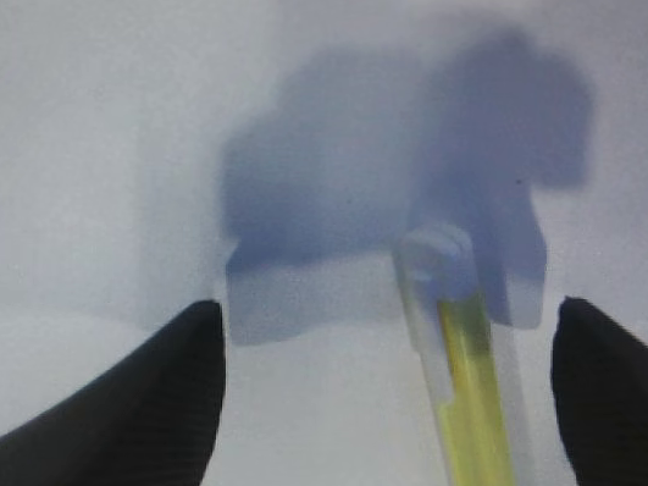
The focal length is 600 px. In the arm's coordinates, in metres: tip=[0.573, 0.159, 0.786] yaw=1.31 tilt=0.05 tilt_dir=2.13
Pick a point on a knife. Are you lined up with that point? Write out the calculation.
Knife: at (466, 390)
Where the gripper would land: (387, 317)
Offset right in the picture ≈ 0.015 m
Offset up in the picture ≈ -0.010 m
Picture right, in the arm's axes = (cos(yaw), sin(yaw)) = (cos(1.31), sin(1.31)) = (0.258, 0.966)
Picture up, in the arm's axes = (-sin(yaw), cos(yaw)) = (-0.966, 0.258)
Move = offset right * picture right + offset up * picture up = 0.015 * (0.258, 0.966) + (-0.010) * (-0.966, 0.258) = (0.014, 0.012) m
Goal = tip + move = (0.573, 0.159) + (0.014, 0.012) = (0.587, 0.171) m
Length of the move = sqrt(0.014^2 + 0.012^2) = 0.018 m
Lined up (within 0.02 m)? 0.018 < 0.02, so yes
